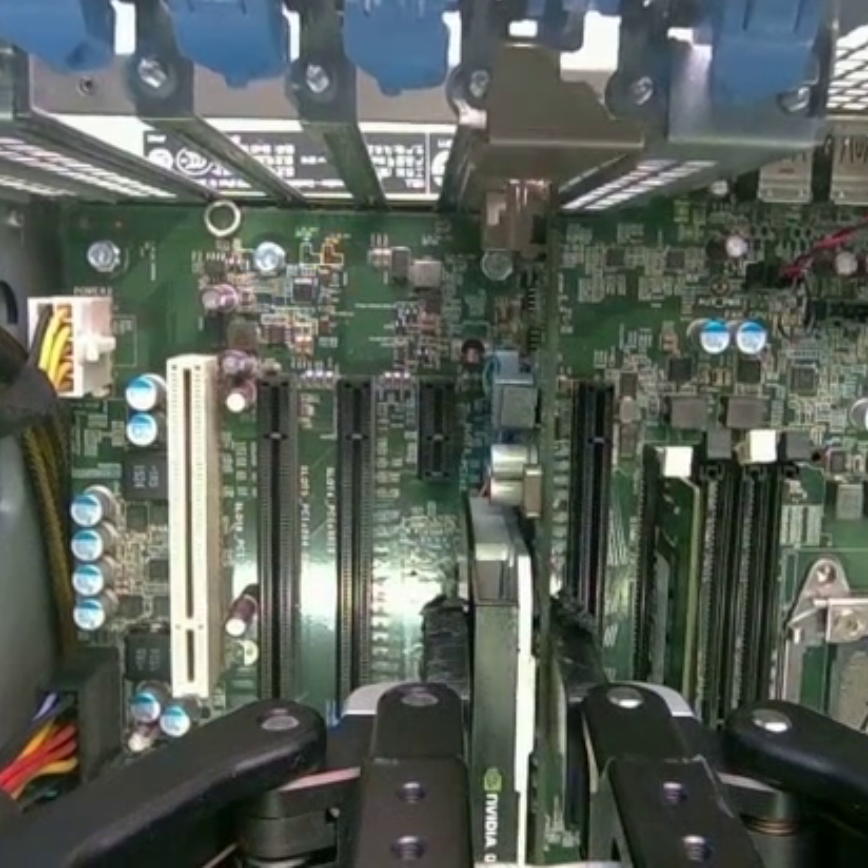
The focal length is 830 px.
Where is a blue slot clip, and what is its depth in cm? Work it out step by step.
Location: (232, 15)
Edge pixels: (173, 26), (287, 26)
Apparent span = 287 − 173 = 114 px
Real span ≈ 1.2 cm
Distance from the camera = focal length × real span ÷ apparent span = 830 × 1.2 ÷ 114 = 8.7 cm
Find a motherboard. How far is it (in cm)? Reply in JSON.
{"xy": [422, 308], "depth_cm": 21.5}
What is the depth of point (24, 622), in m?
0.205
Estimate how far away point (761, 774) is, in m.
0.095
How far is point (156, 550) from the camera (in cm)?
21.7
